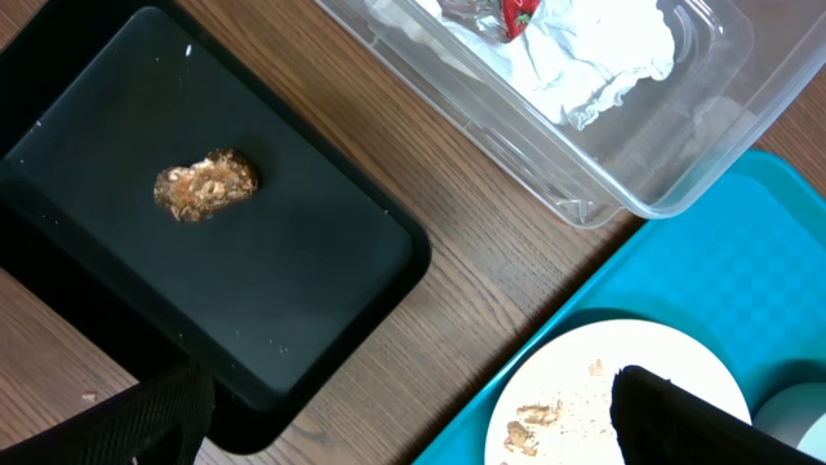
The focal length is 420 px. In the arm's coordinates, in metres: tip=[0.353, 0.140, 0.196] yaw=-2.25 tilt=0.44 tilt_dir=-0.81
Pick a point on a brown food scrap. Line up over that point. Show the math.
Brown food scrap: at (199, 189)
Going straight down, the gripper lands at: (395, 275)
Offset right in the image: about -0.129 m
Offset up in the image: about 0.058 m
Image right, in the arm's axes = (cos(yaw), sin(yaw)) = (cos(-2.25), sin(-2.25)) = (-0.628, -0.778)
Image up, in the arm's axes = (-sin(yaw), cos(yaw)) = (0.778, -0.628)
Move = offset right * image right + offset up * image up = -0.129 * (-0.628, -0.778) + 0.058 * (0.778, -0.628) = (0.126, 0.064) m
Goal = tip + move = (0.353, 0.140) + (0.126, 0.064) = (0.479, 0.204) m
Distance to move = sqrt(0.126^2 + 0.064^2) = 0.141 m
Lined up before the move (within 0.02 m)? 0.141 >= 0.02, so no
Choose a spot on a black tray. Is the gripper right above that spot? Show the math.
Black tray: at (256, 291)
Going straight down, the gripper lands at: (395, 275)
Offset right in the image: about -0.099 m
Offset up in the image: about -0.012 m
Image right, in the arm's axes = (cos(yaw), sin(yaw)) = (cos(-2.25), sin(-2.25)) = (-0.628, -0.778)
Image up, in the arm's axes = (-sin(yaw), cos(yaw)) = (0.778, -0.628)
Move = offset right * image right + offset up * image up = -0.099 * (-0.628, -0.778) + (-0.012) * (0.778, -0.628) = (0.053, 0.085) m
Goal = tip + move = (0.353, 0.140) + (0.053, 0.085) = (0.406, 0.225) m
Distance to move = sqrt(0.053^2 + 0.085^2) = 0.100 m
Lined up (within 0.02 m)? 0.100 >= 0.02, so no
